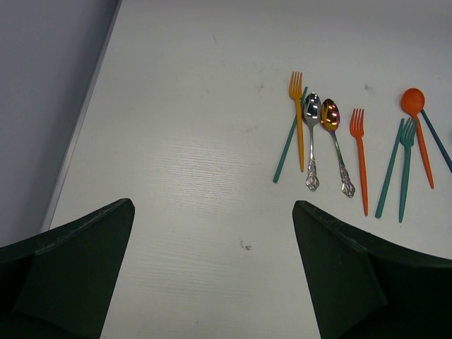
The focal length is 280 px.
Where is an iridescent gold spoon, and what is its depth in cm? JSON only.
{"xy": [330, 116], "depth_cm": 44.4}
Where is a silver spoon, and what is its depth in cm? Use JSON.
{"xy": [311, 113], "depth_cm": 44.6}
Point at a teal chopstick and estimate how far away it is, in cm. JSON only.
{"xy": [285, 151], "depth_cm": 43.9}
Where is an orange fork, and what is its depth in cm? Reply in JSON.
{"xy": [297, 106], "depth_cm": 46.2}
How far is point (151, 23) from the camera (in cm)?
51.6
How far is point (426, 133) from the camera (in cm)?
46.0
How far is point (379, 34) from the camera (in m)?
0.525
